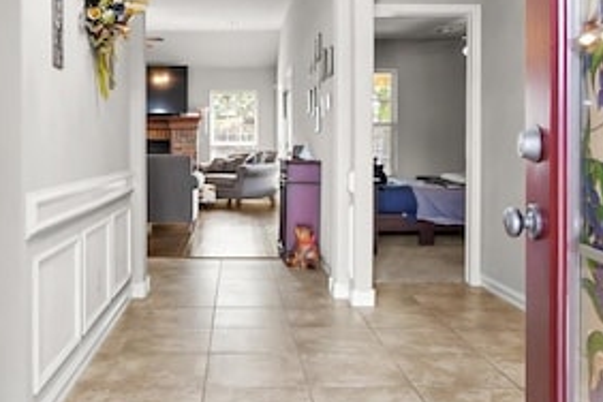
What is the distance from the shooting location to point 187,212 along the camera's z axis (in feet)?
26.2

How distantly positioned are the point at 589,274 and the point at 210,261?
5.08 m

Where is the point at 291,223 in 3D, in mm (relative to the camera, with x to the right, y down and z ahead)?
(-107, 192, 6001)

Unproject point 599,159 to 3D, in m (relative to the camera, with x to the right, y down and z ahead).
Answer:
(0.45, -0.07, 1.09)

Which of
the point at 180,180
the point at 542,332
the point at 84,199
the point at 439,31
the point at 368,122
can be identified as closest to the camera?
the point at 542,332

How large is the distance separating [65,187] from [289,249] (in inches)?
135

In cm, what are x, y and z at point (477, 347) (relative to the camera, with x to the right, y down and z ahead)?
(89, 75, 364)

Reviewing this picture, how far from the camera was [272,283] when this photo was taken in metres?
5.14

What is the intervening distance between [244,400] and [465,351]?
4.32 feet

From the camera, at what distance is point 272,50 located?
12.2 meters

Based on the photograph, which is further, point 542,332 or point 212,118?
point 212,118

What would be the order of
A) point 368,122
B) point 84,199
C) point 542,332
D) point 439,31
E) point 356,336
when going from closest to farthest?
point 542,332 < point 84,199 < point 356,336 < point 368,122 < point 439,31

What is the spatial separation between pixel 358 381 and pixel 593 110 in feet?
7.08

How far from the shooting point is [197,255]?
634 cm

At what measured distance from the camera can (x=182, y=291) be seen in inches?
187

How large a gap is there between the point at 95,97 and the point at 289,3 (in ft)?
18.7

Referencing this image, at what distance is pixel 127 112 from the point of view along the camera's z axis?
14.4 feet

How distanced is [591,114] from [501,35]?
14.0 ft

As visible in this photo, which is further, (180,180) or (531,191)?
(180,180)

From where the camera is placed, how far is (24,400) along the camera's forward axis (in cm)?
224

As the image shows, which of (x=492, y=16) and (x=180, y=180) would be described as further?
(x=180, y=180)

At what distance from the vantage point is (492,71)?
521 centimetres

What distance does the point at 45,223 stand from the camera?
244 cm
